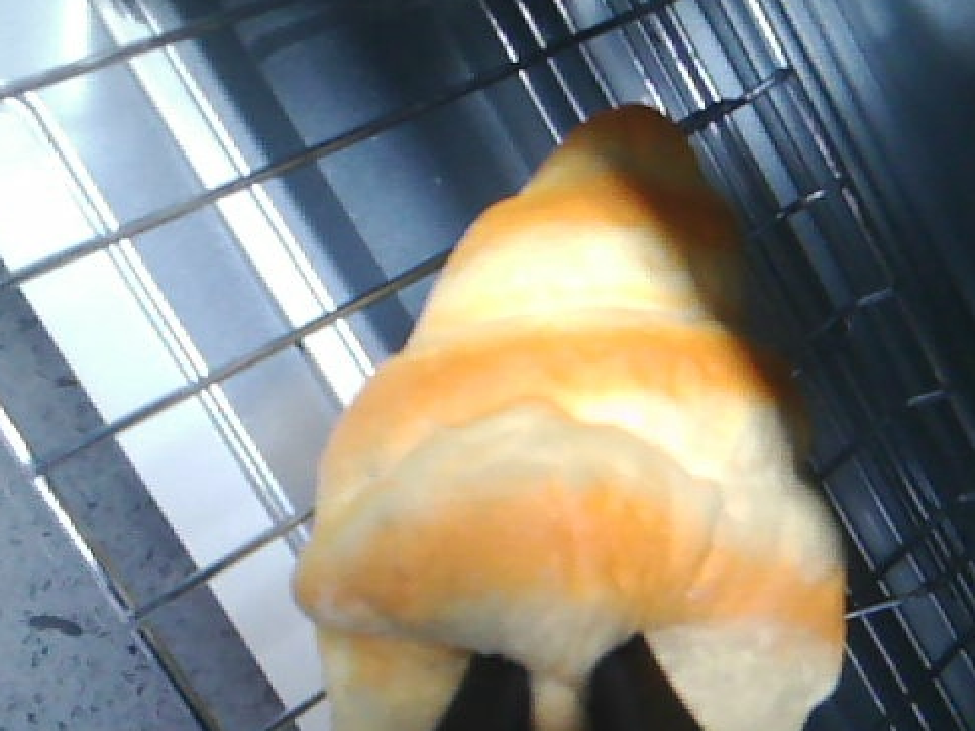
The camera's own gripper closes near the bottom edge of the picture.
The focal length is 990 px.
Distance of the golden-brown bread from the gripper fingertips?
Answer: 3.0 centimetres
